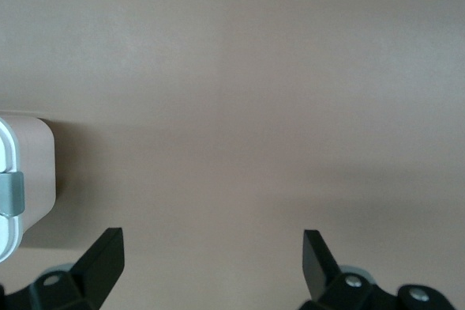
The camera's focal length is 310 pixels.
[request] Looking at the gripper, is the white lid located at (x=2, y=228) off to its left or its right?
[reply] Left
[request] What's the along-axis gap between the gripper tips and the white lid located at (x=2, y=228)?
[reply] 10.0in
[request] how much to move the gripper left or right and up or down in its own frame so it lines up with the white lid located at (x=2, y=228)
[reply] Left 12.5in, then down 4.5in
